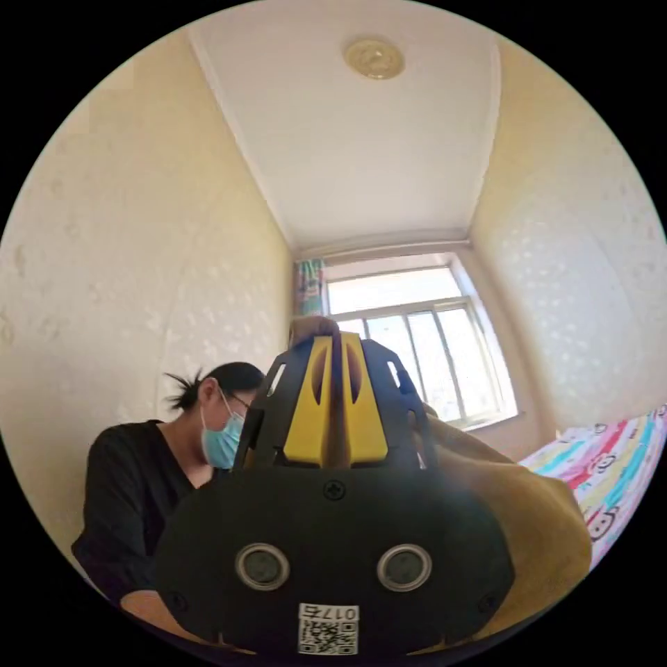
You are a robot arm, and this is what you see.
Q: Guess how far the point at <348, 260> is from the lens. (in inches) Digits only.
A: 93.8
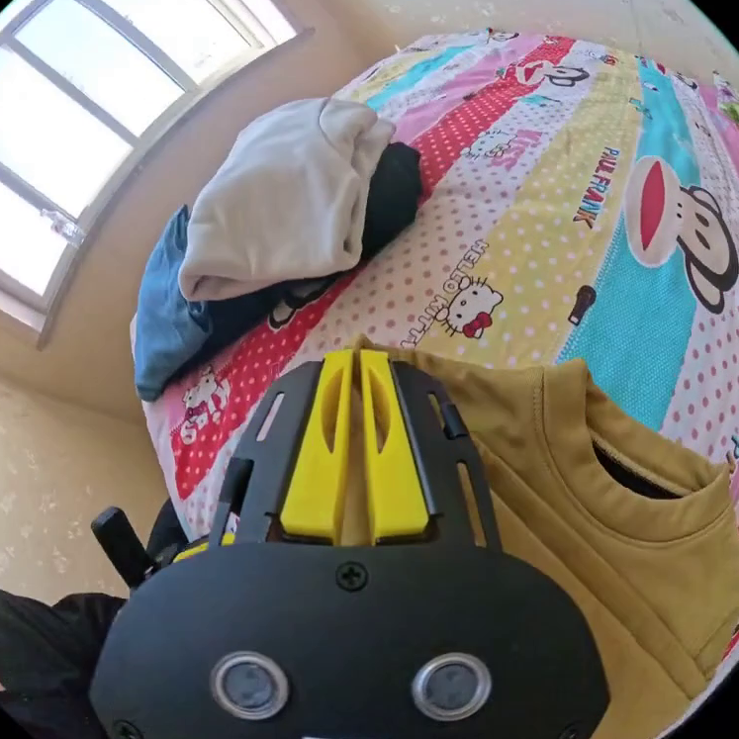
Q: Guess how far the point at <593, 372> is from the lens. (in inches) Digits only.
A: 7.5
